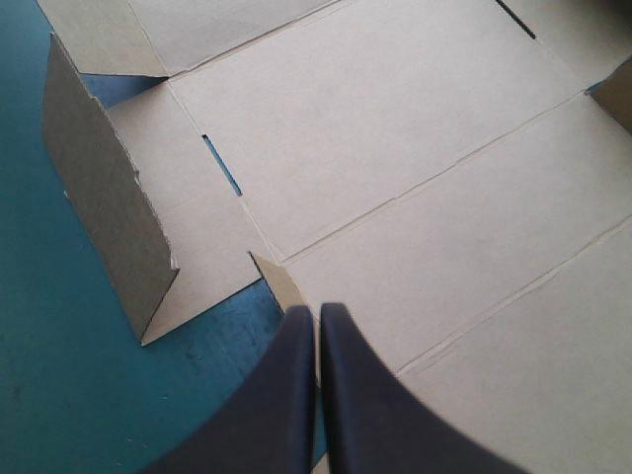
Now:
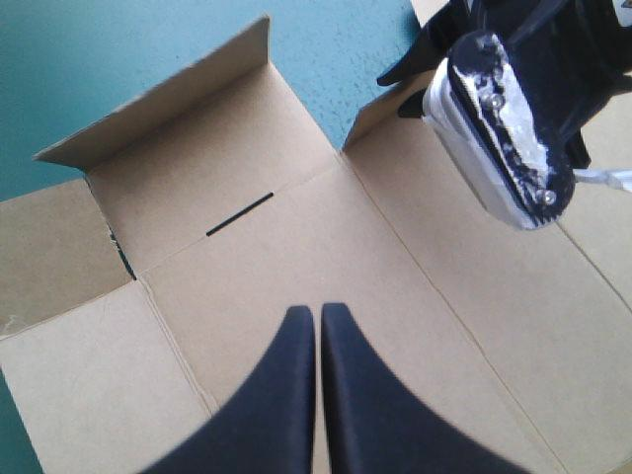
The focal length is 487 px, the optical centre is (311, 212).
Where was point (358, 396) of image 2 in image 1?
on the gripper
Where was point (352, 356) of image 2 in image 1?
on the gripper
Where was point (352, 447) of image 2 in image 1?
on the gripper
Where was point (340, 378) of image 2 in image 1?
on the gripper
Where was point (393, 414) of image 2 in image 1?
on the gripper
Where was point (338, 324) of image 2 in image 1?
on the gripper
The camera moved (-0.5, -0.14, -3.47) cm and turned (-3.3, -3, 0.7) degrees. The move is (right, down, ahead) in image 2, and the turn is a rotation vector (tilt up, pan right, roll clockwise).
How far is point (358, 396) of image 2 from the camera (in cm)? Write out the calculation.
Match in image 1: it moves with the camera, so can't triangulate
Depth ≈ 7.7 cm
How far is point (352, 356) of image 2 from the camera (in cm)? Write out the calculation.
Match in image 1: it moves with the camera, so can't triangulate
Depth ≈ 9.0 cm
